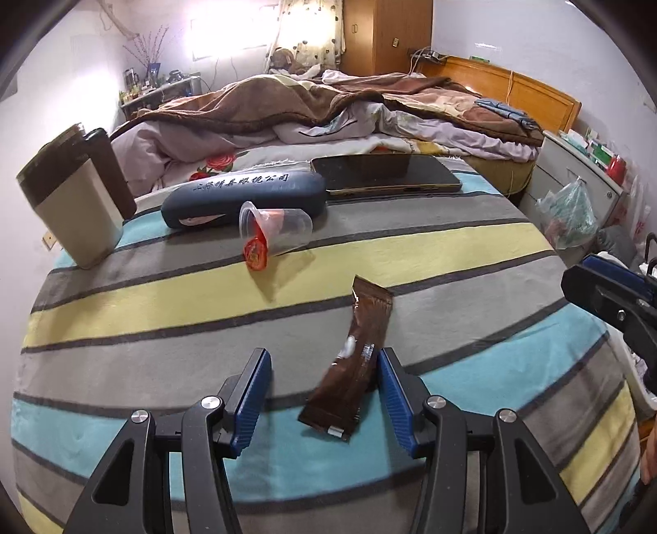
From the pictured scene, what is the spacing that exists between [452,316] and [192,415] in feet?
0.471

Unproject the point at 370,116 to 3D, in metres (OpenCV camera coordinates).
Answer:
(0.126, -0.482, 0.586)

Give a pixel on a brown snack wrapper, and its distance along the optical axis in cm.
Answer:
(355, 361), 11.3 cm

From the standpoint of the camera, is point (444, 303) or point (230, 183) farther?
point (230, 183)

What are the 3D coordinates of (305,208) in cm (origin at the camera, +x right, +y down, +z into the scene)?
(-1.6, -6.0, 18.6)

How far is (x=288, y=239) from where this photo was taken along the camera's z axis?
0.518 ft

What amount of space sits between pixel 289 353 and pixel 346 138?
0.655 m

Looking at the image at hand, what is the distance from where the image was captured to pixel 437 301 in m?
0.148

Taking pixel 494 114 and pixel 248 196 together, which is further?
pixel 494 114

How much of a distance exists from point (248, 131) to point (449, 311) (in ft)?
2.191

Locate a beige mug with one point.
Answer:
(74, 206)

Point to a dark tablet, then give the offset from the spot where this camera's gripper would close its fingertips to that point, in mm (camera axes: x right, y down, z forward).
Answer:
(386, 174), offset (62, -150, 103)

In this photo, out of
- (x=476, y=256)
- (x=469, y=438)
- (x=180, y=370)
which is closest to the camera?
(x=469, y=438)

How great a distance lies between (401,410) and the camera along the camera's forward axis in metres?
0.078

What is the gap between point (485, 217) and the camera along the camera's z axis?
204 mm

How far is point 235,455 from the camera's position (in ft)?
0.204

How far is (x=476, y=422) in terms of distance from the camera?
0.066m

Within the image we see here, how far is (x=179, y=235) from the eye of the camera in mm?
190

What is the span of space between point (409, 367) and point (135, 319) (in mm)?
176

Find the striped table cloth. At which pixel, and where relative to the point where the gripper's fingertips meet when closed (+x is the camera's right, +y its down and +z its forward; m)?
[164, 296], offset (-0.111, -0.029, 0.019)

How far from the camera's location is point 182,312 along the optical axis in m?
0.142

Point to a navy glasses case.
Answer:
(246,196)

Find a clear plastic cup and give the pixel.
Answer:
(279, 226)
